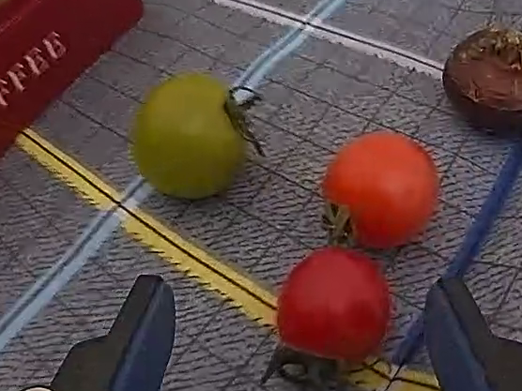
Query: I'm wondering how far the dark fruit at pixel (506, 79) is from the red tomato at pixel (333, 302). Use cm. Round it. Digits only.
Result: 9
Query: Does the orange-red tomato at pixel (381, 187) have a width larger than 6 centimeters?
Result: Nope.
Query: Hey, how wide's the green tomato at pixel (188, 135) (cm)? Round it. Digits only.
Result: 4
Query: how far is the orange-red tomato at pixel (381, 187) from the green tomato at pixel (188, 135) in real life
Use cm. Round it. Digits only.
Result: 6
